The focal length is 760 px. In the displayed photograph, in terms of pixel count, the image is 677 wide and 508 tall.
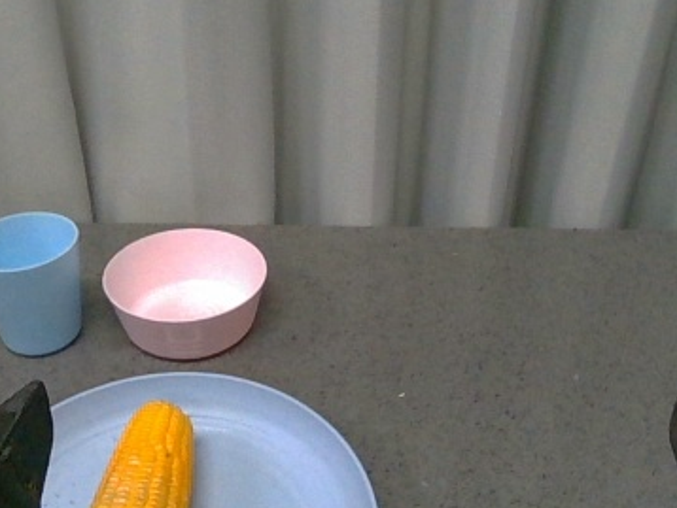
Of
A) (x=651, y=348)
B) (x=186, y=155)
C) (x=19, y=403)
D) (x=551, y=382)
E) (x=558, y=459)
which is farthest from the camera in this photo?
(x=186, y=155)

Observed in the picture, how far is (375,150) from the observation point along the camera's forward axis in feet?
2.194

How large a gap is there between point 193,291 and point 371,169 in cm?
19.9

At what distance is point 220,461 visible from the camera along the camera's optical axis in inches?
17.52

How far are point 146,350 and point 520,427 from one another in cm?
26.0

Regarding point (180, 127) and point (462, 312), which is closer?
point (462, 312)

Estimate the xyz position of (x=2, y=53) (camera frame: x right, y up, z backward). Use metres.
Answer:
(-0.275, 0.164, -0.592)

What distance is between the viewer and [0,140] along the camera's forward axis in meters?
0.637

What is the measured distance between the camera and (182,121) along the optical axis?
2.089ft

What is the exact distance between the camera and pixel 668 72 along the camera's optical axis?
0.674 m

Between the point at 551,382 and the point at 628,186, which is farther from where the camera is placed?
the point at 628,186

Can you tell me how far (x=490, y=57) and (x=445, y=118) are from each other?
0.070m

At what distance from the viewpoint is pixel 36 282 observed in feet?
1.613

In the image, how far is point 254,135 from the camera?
0.662 meters

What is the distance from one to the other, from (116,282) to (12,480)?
48.4cm

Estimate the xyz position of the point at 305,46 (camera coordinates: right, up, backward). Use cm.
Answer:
(-2.9, 17.6, -63.2)

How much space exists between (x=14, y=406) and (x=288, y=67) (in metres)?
0.588

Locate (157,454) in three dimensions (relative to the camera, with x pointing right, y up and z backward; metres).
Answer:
(-0.096, -0.106, -0.394)

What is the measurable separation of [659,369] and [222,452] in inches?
12.14

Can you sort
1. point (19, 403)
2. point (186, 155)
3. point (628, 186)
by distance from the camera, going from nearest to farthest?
point (19, 403)
point (186, 155)
point (628, 186)

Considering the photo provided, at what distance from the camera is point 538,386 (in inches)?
20.56

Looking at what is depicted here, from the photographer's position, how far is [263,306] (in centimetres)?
58.7

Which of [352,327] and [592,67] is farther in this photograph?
[592,67]
